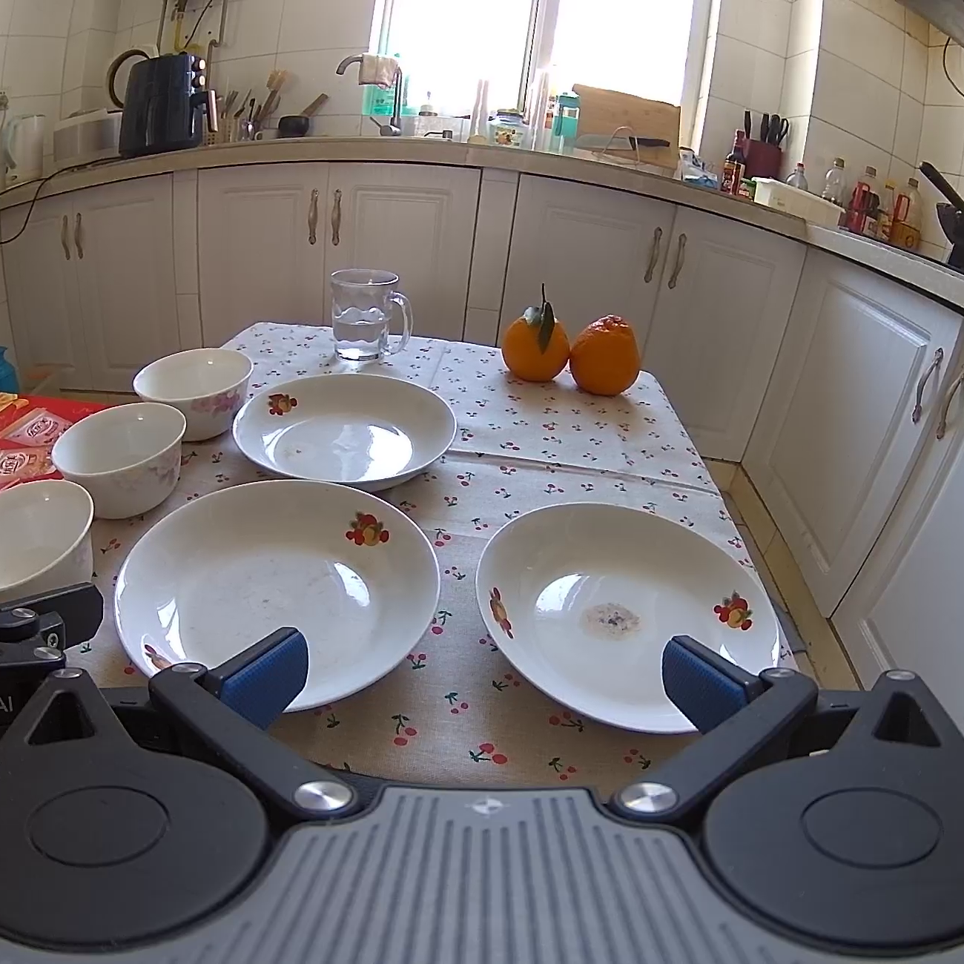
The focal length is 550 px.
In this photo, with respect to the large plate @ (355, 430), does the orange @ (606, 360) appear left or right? Right.
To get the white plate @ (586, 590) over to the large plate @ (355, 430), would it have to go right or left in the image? Left.
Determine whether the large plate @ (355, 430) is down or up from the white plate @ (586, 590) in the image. Up.
